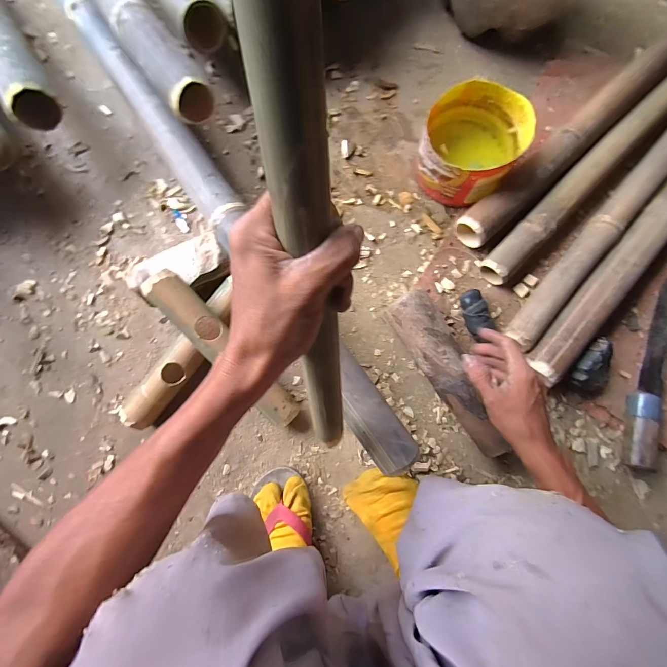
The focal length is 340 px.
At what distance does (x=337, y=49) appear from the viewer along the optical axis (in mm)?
594

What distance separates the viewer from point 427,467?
19.93 inches

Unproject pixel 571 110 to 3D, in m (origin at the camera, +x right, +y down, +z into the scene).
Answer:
(0.405, -0.380, 0.572)

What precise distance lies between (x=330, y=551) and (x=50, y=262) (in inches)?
24.66

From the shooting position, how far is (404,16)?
1.980ft

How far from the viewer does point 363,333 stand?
0.544 meters

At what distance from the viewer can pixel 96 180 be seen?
55.4 centimetres

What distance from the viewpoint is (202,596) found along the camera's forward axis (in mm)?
147

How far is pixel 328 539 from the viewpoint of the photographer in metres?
0.499

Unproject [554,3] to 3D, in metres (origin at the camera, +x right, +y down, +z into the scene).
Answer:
(0.344, -0.515, 0.525)

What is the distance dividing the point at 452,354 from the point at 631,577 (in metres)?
0.355

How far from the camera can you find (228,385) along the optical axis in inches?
7.48

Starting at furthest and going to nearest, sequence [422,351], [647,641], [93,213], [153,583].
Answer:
1. [93,213]
2. [422,351]
3. [153,583]
4. [647,641]

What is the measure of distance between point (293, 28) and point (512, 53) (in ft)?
2.365

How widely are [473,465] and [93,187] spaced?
0.753 m

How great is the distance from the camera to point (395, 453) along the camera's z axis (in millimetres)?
396

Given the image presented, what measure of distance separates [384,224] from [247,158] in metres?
0.258

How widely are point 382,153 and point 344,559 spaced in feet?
2.147

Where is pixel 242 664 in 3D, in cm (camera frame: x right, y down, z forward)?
(-3.4, 12.3, 12.5)

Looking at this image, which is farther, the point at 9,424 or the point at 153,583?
the point at 9,424

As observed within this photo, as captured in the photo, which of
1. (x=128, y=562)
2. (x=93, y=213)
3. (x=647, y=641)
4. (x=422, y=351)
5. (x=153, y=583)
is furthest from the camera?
(x=93, y=213)

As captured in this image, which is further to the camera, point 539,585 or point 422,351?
point 422,351

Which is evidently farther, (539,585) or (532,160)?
(532,160)
